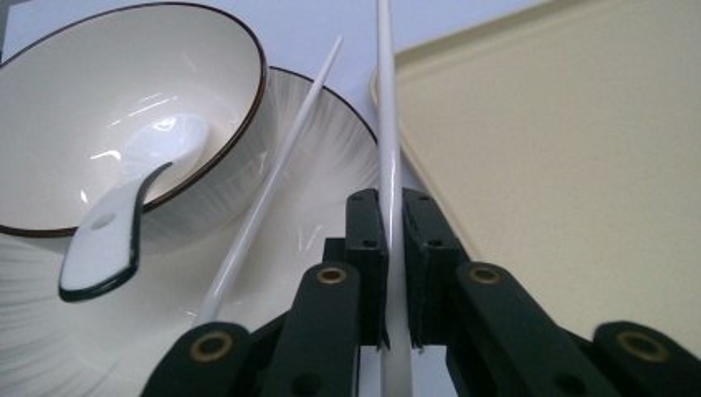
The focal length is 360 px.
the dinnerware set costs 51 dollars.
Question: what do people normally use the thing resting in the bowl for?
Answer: scooping up soup or food

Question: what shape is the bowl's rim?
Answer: round

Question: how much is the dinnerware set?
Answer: the dinnerware set costs 51 dollars.

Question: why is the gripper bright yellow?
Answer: it's not yellow, it's black

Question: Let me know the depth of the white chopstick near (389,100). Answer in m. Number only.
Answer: 0.124

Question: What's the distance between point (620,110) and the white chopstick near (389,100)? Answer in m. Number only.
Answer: 0.157

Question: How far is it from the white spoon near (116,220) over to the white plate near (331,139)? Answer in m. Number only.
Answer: 0.113

